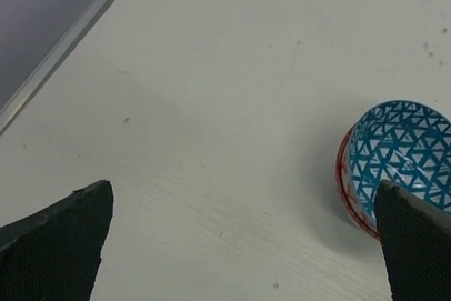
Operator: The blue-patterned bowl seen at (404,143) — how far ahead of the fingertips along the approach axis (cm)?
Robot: 16.8 centimetres
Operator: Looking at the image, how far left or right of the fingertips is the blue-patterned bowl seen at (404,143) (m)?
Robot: right: 0.134 metres
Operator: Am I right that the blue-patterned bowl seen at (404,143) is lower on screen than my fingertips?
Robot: no
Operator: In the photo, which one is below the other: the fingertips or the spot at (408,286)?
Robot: the spot at (408,286)
